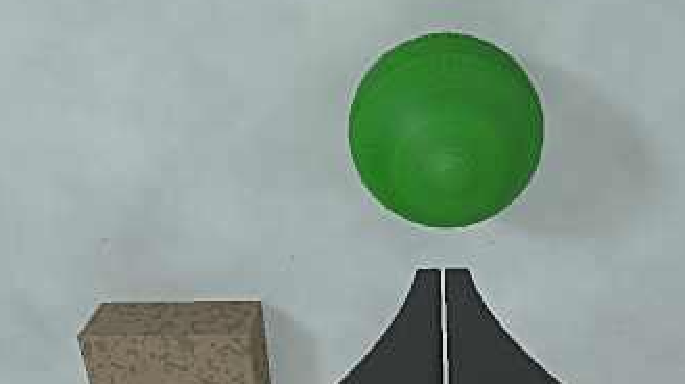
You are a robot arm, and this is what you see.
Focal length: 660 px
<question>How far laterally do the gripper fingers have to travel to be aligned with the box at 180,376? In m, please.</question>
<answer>Left: 0.107 meters.</answer>
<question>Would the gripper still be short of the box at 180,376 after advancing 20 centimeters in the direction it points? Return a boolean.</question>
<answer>False</answer>
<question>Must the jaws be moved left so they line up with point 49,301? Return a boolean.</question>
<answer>True</answer>
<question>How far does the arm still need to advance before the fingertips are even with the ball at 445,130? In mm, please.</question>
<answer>61 millimeters.</answer>
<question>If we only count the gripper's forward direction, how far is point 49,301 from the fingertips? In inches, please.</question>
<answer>4.6 inches.</answer>
